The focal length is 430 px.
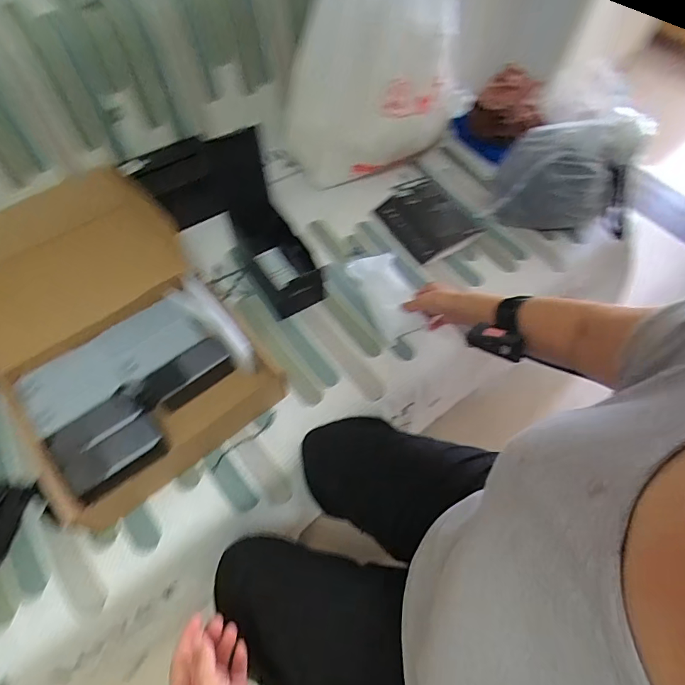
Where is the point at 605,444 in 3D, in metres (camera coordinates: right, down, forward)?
(0.172, 0.067, 0.280)

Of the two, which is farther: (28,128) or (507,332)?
(28,128)

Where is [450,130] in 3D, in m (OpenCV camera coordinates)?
(0.261, -0.512, 1.030)

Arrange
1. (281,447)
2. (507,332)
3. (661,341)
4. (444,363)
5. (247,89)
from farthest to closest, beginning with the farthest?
(247,89) → (444,363) → (281,447) → (507,332) → (661,341)

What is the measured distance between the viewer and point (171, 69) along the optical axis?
81.1cm

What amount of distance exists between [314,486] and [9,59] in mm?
793

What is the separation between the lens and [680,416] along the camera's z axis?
0.814 feet

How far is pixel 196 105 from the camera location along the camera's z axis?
899 millimetres

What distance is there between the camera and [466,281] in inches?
33.23

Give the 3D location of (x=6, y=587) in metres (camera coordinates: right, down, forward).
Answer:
(-0.435, 0.316, 0.552)

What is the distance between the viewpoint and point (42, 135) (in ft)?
2.37

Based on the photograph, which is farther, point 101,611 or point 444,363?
point 444,363

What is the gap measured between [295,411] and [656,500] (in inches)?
20.45

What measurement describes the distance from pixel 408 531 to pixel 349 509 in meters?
0.09

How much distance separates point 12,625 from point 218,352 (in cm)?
42.5

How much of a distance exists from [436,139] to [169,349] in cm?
80.9

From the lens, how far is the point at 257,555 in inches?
22.68

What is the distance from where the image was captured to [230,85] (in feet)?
3.01

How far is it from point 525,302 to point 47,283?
85.2 cm

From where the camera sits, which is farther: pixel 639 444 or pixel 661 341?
pixel 661 341

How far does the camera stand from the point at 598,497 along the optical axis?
25.6 cm

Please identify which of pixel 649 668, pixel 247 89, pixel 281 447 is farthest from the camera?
pixel 247 89

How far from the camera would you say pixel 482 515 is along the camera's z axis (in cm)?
34.0
